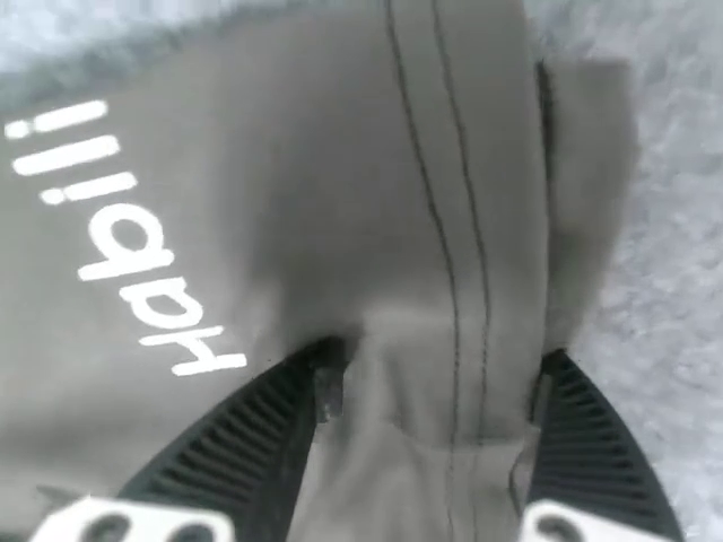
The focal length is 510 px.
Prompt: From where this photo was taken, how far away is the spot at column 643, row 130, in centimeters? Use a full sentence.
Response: The spot at column 643, row 130 has a depth from the camera of 9.5 cm.

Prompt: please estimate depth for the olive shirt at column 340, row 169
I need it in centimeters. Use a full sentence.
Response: The distance between the lens and the olive shirt at column 340, row 169 is 9.8 cm.

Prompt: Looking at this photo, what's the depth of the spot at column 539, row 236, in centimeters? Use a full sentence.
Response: The spot at column 539, row 236 has a depth from the camera of 10.2 cm.

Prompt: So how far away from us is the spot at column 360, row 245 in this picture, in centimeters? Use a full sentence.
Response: From the lens, the spot at column 360, row 245 is about 10.7 cm away.

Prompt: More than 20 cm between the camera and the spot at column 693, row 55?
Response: no

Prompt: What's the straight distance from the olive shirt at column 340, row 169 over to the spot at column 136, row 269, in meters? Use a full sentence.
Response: A straight line from the olive shirt at column 340, row 169 to the spot at column 136, row 269 would be 0.051 m long.

